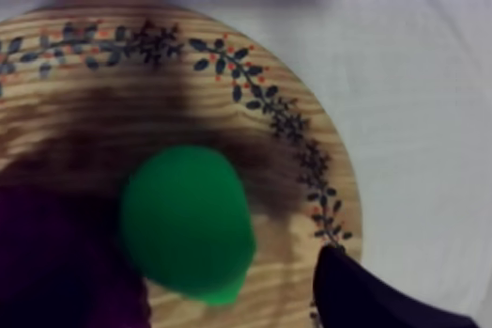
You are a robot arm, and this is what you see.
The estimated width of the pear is 2.4 inches.
